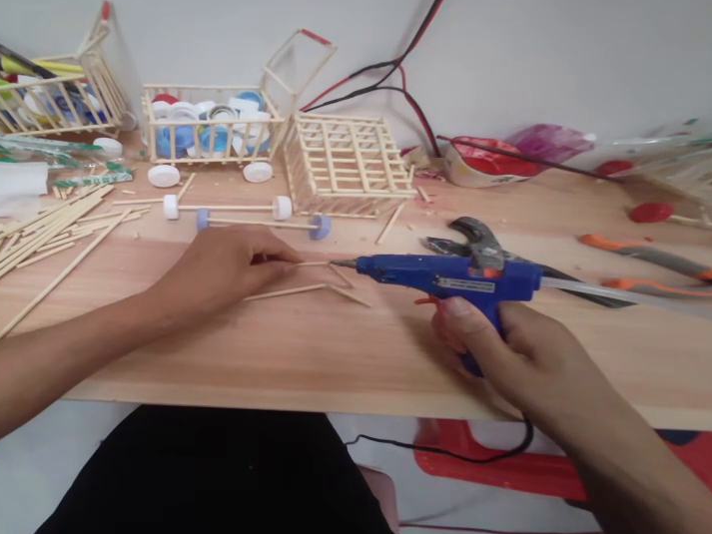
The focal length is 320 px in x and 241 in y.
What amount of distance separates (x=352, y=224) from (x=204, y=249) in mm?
194

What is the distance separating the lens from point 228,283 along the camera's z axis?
19.6 cm

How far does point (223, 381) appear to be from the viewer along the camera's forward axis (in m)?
0.212

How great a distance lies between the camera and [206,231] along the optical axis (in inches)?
8.15

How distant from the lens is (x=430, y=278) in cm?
25.2

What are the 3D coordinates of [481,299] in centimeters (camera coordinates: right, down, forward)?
(7.2, 2.5, 25.1)

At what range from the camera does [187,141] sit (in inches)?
10.32

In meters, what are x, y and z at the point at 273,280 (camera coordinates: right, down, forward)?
(-0.064, 0.015, 0.254)

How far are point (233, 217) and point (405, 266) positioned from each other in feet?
0.562

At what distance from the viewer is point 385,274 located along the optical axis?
26.2cm

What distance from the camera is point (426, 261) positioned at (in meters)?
0.252

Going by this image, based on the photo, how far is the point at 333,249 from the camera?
13.08 inches

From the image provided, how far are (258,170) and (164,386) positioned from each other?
0.282m

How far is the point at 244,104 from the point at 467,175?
0.938ft

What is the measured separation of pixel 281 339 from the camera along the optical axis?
9.94 inches

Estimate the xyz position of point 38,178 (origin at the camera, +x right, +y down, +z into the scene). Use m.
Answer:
(-0.290, -0.110, 0.210)

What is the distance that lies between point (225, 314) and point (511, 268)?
0.633 feet

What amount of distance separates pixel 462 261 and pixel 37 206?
36.3 cm
